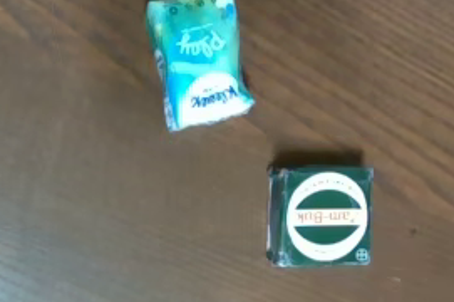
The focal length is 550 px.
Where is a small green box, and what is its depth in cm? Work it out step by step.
Location: (320, 195)
Edge pixels: (269, 215), (371, 217)
Apparent span = √((371 - 269)² + (217 - 215)²) = 102 px
Actual span ≈ 6.7 cm
Distance from the camera = focal length · actual span / apparent span = 550 · 6.7 / 102 = 36.1 cm
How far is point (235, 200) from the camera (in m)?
0.360
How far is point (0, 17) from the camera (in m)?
0.326
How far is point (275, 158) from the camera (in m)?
0.363
